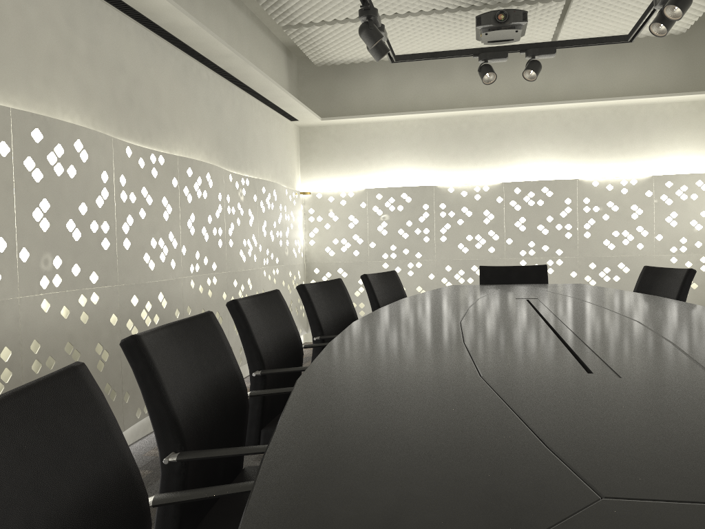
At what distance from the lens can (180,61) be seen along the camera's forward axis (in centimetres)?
344

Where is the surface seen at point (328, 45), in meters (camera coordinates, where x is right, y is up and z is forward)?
(-0.19, 1.74, 4.85)

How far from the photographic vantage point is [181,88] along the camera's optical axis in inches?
135

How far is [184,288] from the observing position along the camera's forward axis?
3311mm

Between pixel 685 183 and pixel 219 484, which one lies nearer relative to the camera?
pixel 219 484

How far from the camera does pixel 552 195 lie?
202 inches

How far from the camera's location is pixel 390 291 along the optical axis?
339 centimetres

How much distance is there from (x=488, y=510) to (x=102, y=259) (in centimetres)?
236

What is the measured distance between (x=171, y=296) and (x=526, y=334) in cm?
204

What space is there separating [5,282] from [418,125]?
13.4 ft

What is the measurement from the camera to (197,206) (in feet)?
11.4

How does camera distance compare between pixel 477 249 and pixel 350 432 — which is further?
pixel 477 249

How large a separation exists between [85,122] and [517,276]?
2.57 meters

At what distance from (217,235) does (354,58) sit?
2.31 m

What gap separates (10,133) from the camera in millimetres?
2088

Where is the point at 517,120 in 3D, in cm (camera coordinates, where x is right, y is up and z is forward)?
(144, 126, 532)

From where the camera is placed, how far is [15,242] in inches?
82.6

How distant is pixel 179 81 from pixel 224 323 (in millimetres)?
1452

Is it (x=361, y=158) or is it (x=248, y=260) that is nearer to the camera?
(x=248, y=260)

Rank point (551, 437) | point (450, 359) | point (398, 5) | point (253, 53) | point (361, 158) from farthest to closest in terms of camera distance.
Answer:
point (361, 158) > point (253, 53) > point (398, 5) > point (450, 359) > point (551, 437)

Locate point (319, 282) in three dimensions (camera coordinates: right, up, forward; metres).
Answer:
(-0.14, -0.08, 2.68)

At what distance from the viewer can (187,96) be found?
351 cm

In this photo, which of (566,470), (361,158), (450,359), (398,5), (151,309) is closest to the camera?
(566,470)
